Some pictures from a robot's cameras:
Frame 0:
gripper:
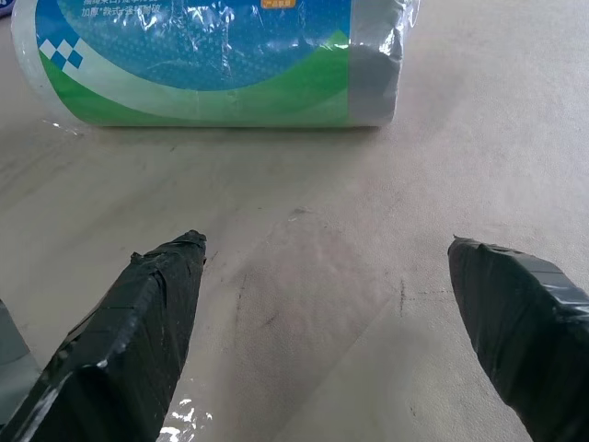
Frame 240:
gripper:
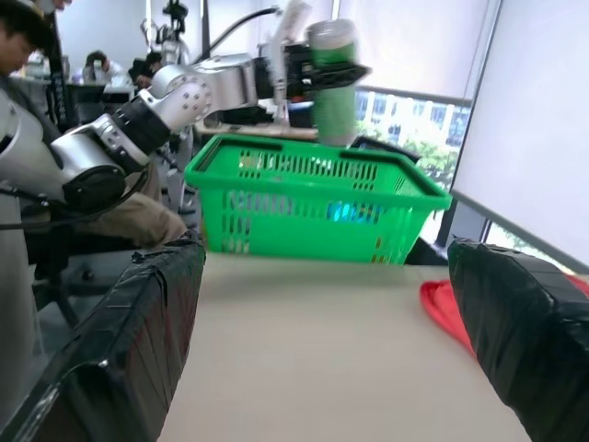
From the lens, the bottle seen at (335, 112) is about 40.4 centimetres away.
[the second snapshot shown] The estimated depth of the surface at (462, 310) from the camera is 9.4 centimetres.
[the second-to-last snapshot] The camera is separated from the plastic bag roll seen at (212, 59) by 14.2 centimetres.
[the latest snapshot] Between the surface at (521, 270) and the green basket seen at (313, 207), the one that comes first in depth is the surface at (521, 270).
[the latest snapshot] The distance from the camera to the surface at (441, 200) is 53.5 centimetres.
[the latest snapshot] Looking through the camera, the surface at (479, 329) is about 8.5 centimetres away.
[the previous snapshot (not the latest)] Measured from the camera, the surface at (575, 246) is 12.0 centimetres away.
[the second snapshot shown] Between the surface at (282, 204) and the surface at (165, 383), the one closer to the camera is the surface at (165, 383).
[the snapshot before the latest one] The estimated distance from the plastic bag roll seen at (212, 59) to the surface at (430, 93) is 10.3 centimetres.
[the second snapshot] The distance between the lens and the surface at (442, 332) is 42.5 centimetres.
